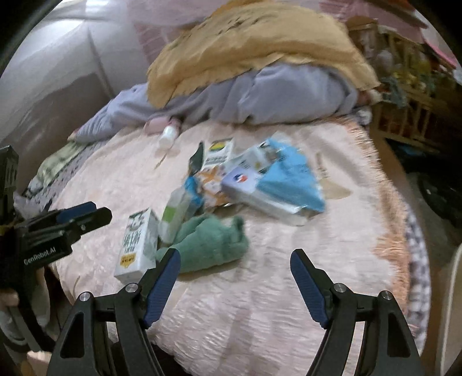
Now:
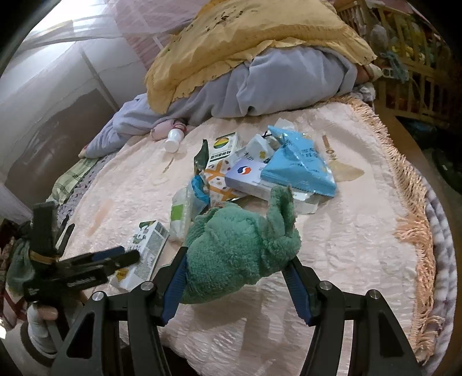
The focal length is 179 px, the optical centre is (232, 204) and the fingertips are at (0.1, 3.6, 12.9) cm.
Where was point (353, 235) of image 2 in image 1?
[338, 248]
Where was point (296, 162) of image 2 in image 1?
[290, 176]
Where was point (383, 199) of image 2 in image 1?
[366, 219]
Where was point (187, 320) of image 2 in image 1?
[178, 317]
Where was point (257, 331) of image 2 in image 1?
[246, 330]
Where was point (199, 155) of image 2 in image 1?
[194, 156]
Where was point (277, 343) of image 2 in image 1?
[266, 342]
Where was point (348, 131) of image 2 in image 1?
[341, 152]
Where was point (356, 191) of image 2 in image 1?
[343, 209]
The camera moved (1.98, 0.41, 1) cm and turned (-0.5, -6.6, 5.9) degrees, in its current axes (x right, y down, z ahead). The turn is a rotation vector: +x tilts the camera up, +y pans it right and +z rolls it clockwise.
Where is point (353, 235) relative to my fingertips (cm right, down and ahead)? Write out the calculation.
In image 1: (338, 248)
Lens distortion: too large to triangulate
Depth by eye ≈ 14.1 cm
Right of the camera ≈ 11.6 cm
Down from the camera ≈ 2.9 cm
From the fingertips = (right, down, depth) − fingertips = (11.6, 2.9, 14.1) − (0.1, 3.6, 12.9) = (11.5, -0.7, 1.2) cm
Between the fingers? no
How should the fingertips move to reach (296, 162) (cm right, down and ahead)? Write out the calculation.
In image 1: (290, 176)
Lens distortion: too large to triangulate
Depth by eye ≈ 19.0 cm
Right of the camera ≈ 7.3 cm
Down from the camera ≈ -4.9 cm
From the fingertips = (right, down, depth) − fingertips = (7.3, -4.9, 19.0) − (0.1, 3.6, 12.9) = (7.2, -8.5, 6.1) cm
Between the fingers? no
